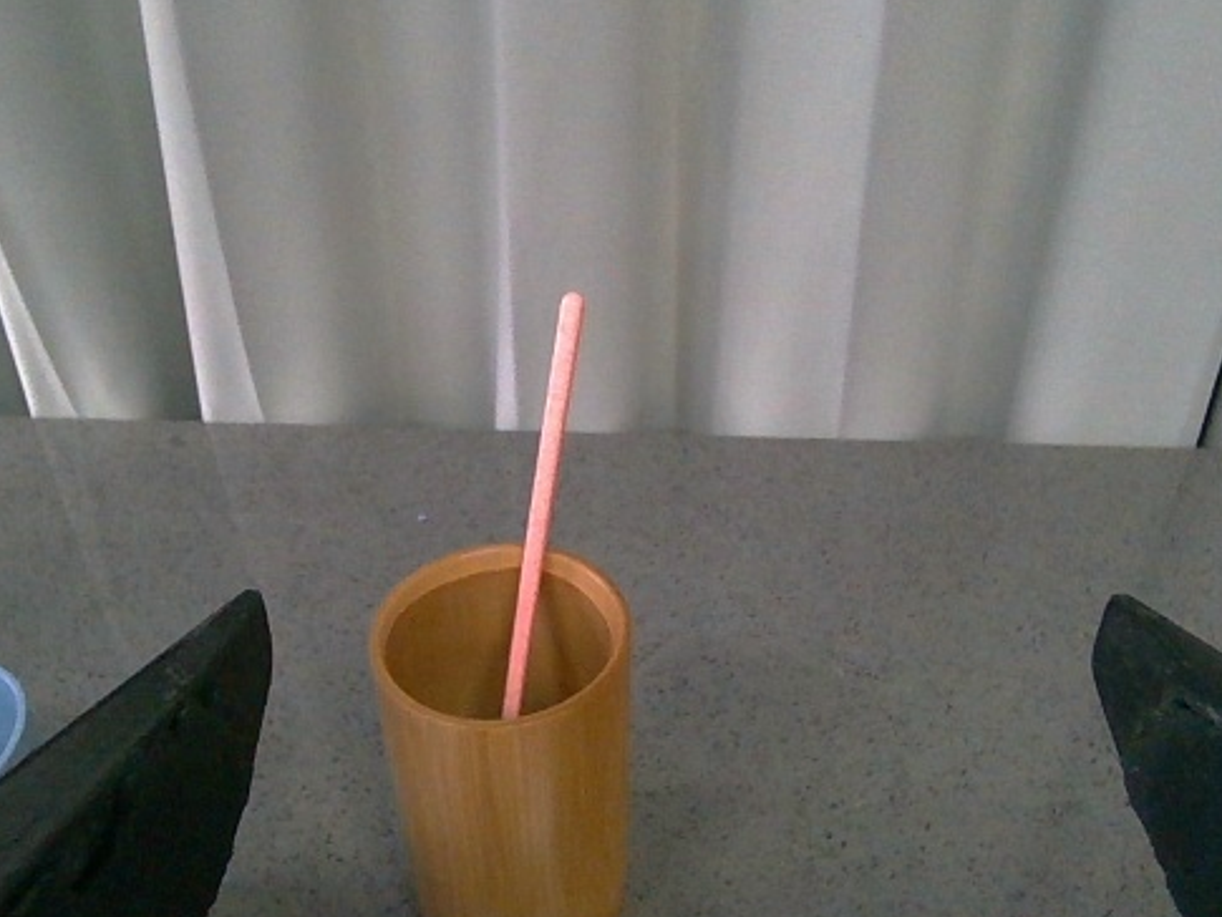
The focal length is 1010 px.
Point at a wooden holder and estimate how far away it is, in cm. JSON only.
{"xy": [515, 804], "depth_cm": 29.9}
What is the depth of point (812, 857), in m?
0.388
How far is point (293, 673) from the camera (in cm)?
48.0
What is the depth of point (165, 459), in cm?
63.9
